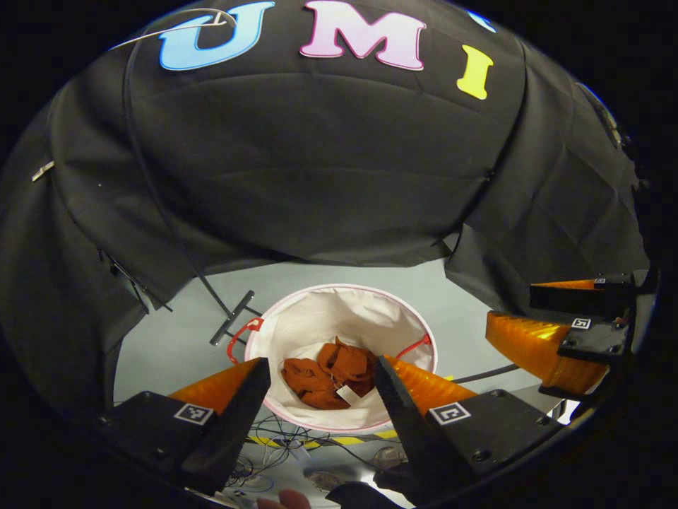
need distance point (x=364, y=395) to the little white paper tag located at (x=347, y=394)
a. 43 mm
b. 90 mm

a

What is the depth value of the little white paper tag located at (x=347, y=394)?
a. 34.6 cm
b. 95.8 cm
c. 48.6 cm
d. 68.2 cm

c

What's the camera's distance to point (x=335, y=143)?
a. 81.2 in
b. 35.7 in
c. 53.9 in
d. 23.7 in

d

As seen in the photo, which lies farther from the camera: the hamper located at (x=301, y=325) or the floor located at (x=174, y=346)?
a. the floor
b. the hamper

a

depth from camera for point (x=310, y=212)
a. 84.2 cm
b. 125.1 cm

a

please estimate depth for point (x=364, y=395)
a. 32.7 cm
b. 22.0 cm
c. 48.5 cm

c

